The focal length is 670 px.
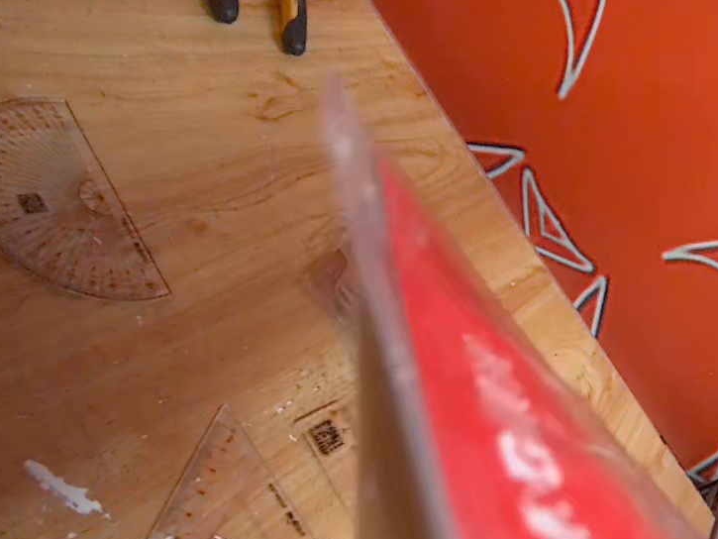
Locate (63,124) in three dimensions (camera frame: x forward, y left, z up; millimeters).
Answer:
(364, 122, 58)

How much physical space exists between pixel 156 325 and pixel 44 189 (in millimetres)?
68

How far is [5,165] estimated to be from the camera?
0.337 metres

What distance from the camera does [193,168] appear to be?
0.393m

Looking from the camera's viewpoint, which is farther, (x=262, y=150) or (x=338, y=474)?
(x=262, y=150)

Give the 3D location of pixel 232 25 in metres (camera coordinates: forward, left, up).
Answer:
(0.469, 0.068, 0.137)

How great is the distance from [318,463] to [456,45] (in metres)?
0.422

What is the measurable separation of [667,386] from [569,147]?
9.15 inches

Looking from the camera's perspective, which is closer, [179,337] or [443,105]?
[179,337]

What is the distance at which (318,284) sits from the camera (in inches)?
15.66

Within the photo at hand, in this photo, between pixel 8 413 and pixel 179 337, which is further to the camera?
pixel 179 337

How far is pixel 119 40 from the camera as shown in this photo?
1.346 feet

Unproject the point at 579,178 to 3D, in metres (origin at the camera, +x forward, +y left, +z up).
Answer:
(0.588, -0.200, 0.079)

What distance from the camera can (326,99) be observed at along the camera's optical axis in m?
0.483

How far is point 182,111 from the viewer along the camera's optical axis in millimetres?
409

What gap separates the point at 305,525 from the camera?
0.316m

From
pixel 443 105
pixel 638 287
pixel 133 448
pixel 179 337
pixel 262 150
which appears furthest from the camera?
pixel 443 105

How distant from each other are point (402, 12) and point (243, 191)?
1.086ft

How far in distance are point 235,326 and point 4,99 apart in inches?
4.96

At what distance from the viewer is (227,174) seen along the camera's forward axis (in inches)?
15.89

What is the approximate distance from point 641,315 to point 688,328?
4.6 centimetres

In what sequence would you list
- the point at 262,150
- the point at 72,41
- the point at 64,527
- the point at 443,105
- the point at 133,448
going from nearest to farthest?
the point at 64,527
the point at 133,448
the point at 72,41
the point at 262,150
the point at 443,105

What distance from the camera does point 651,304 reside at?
1.882 ft
